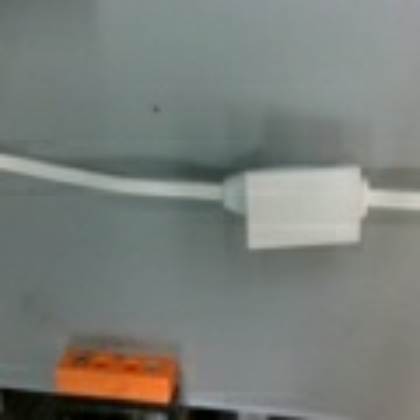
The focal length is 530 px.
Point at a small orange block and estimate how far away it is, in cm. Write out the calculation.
Location: (106, 376)
Edges: (57, 369), (176, 382)
Size in the image = sqrt((176 - 57)**2 + (382 - 369)**2) = 120 px
True size ~ 5.9 cm
Depth = focal length * true size / size in the image = 530 * 5.9 / 120 = 26.1 cm
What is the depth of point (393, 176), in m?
0.218
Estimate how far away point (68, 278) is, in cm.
25.9
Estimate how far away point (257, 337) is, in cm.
25.5
